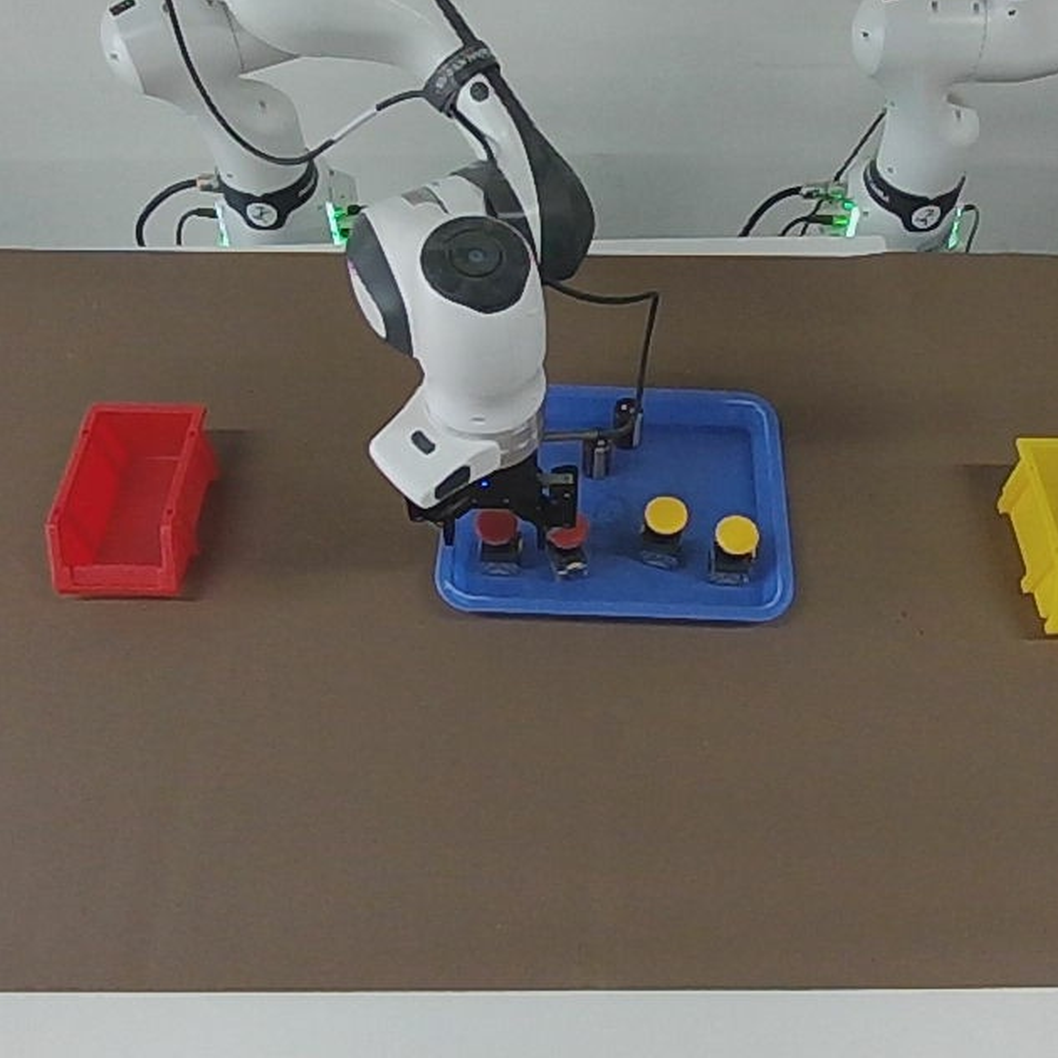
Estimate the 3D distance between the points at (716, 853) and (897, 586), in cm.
31.4
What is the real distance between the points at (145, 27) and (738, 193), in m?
1.173
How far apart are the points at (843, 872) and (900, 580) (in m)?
0.285
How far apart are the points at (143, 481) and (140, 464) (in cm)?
2.1
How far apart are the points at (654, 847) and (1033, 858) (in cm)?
31.1
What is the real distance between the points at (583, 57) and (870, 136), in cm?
60.8
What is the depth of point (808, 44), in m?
1.728
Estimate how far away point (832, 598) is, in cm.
98.2
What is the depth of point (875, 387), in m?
1.135
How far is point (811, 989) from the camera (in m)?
0.785
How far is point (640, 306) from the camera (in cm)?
120.5
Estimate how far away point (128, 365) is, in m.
1.134
